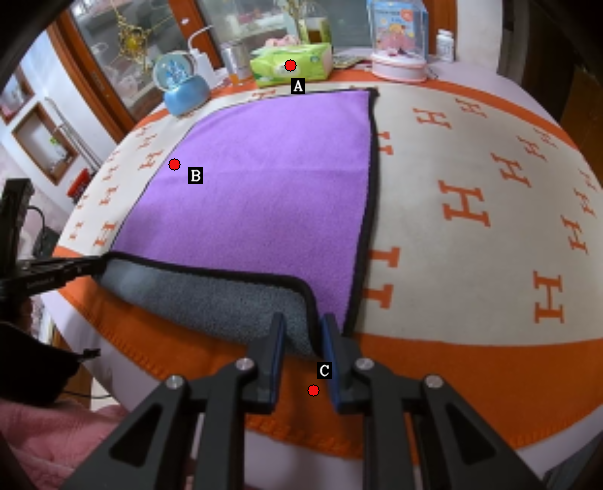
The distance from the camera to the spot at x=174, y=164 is 262 mm.
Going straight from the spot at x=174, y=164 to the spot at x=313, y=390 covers 310 mm.
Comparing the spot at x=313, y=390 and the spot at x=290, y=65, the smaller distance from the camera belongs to the spot at x=313, y=390.
